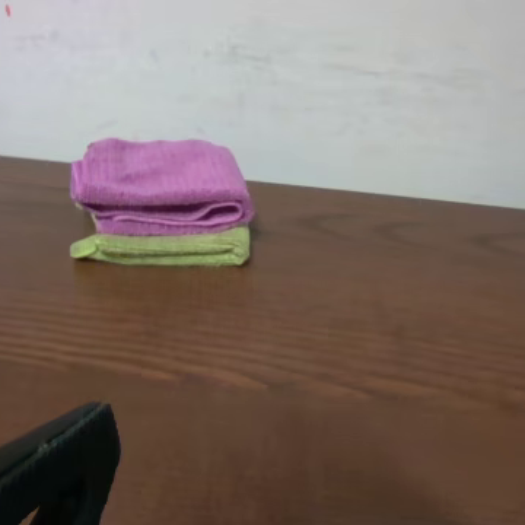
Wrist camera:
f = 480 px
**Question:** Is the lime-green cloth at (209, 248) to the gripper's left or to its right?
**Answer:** left

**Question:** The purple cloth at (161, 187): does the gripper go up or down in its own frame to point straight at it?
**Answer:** down

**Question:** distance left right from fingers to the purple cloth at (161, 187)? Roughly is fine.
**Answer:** 0.16 metres left

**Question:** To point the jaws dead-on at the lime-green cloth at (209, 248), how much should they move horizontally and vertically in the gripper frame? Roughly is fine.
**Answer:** 0.11 metres left; 0.11 metres down

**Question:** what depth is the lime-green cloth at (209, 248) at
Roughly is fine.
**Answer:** 0.44 metres

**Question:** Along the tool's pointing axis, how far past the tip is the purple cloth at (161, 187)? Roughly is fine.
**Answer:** 0.35 metres

